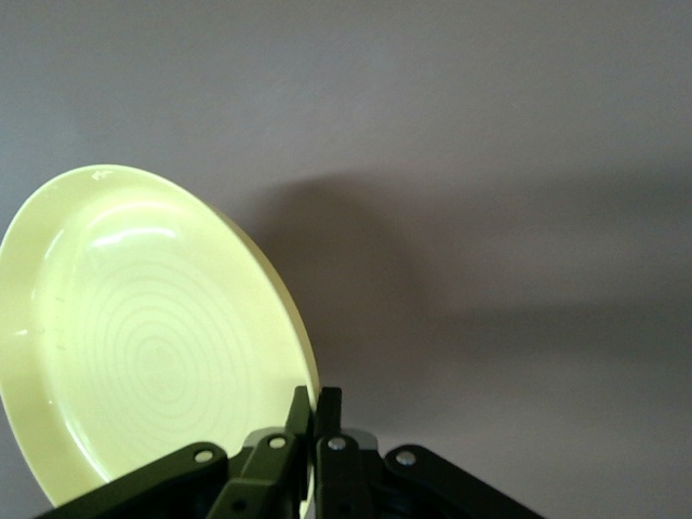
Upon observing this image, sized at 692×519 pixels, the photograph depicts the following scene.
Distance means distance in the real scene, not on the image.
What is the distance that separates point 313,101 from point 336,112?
0.057 feet

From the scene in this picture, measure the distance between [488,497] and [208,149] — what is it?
0.884 ft

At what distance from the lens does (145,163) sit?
1.009ft

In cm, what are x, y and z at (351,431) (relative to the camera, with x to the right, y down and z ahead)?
(0.1, 5.5, 13.6)

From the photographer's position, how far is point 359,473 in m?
0.10

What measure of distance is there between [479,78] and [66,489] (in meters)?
0.30

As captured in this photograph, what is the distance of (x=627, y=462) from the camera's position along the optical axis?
0.27m

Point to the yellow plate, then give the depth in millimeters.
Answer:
(140, 347), 193 millimeters

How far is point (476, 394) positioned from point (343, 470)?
20.4 centimetres

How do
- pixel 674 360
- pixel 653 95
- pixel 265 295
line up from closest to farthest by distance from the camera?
pixel 265 295, pixel 653 95, pixel 674 360

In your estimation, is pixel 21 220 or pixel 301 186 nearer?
pixel 21 220

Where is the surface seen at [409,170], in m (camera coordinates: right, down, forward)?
(0.037, -0.056, 0.258)

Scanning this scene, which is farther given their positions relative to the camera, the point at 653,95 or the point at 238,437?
the point at 653,95

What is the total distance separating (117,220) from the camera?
0.18m

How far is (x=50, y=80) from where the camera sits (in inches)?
12.23

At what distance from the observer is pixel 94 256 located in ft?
0.64

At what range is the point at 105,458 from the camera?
21.0 cm

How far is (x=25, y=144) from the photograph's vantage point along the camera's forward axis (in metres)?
0.33
